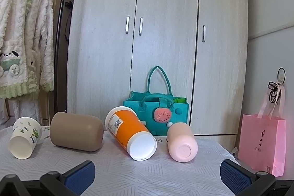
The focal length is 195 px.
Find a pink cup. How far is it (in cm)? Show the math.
Pixel: (182, 142)
Edge pixels: (167, 147), (194, 137)
Size in the image = sqrt((194 - 167)^2 + (147 - 137)^2) = 29 px
Physical size ≈ 5.7 cm
Depth = focal length * physical size / size in the image = 195 * 5.7 / 29 = 38.3 cm
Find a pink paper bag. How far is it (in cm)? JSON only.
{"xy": [263, 142], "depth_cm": 81.4}
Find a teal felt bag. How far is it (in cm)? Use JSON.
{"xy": [157, 108], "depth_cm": 85.3}
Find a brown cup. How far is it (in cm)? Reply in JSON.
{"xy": [77, 132], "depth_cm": 36.5}
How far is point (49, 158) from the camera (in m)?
0.332
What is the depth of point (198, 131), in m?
1.143
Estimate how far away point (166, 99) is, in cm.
88.6
